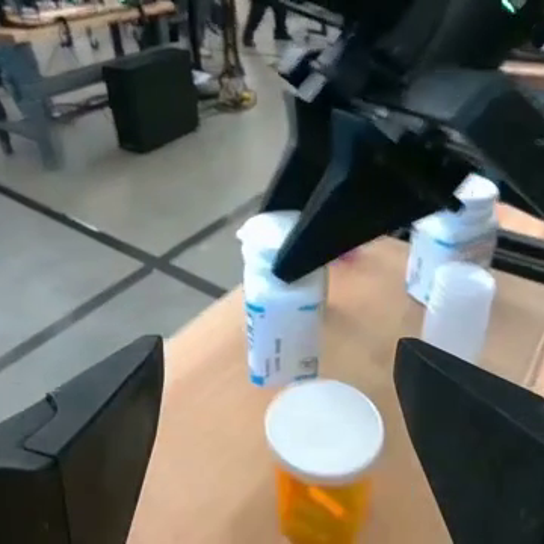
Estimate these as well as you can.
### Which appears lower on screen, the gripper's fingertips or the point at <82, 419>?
In the photo, the point at <82, 419> appears lower than the gripper's fingertips.

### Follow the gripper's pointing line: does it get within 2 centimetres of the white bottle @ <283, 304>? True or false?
False

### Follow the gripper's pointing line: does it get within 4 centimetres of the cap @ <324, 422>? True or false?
False

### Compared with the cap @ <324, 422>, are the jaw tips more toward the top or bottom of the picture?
The jaw tips are closer to the top edge than the cap @ <324, 422>.

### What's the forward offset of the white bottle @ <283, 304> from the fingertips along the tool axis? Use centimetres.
11.9 centimetres.

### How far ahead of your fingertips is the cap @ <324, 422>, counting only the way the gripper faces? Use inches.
2.5 inches ahead.

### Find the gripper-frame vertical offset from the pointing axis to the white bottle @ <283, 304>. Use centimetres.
Move 3.7 centimetres down.

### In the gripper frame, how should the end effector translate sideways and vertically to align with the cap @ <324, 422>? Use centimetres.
Go 2.0 centimetres right and 6.3 centimetres down.

